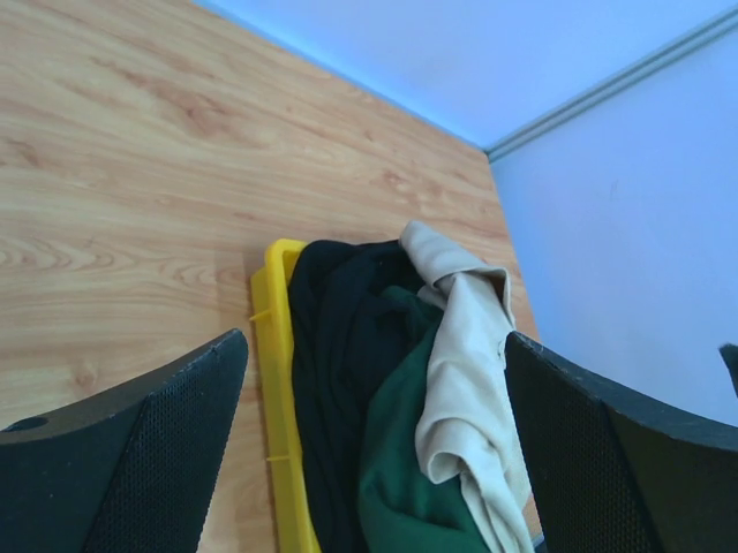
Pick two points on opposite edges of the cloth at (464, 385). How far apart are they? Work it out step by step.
Physical size ~ 25.6 cm
Opposite edges: (451, 241), (478, 527)
Size in the image = sqrt((478 - 451)**2 + (527 - 241)**2) = 287 px
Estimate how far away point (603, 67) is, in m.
0.83
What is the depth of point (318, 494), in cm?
32.9
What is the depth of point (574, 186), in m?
0.92
